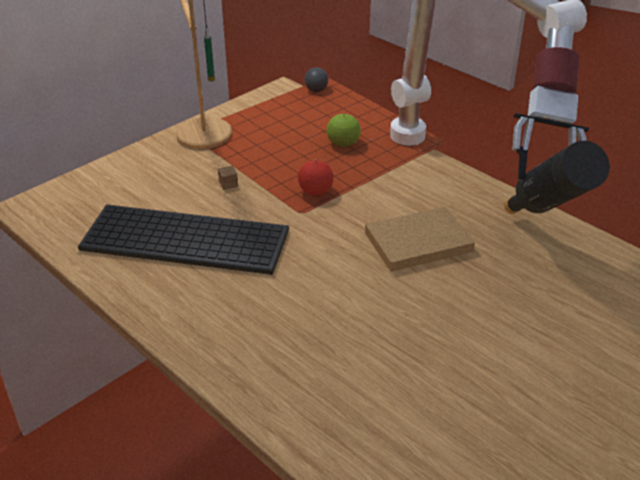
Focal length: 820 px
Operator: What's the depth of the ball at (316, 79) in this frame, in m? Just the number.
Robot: 1.89
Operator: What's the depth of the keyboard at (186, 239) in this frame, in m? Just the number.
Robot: 1.47
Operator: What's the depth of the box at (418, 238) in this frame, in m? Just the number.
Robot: 1.46
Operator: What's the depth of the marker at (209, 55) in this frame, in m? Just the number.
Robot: 1.50
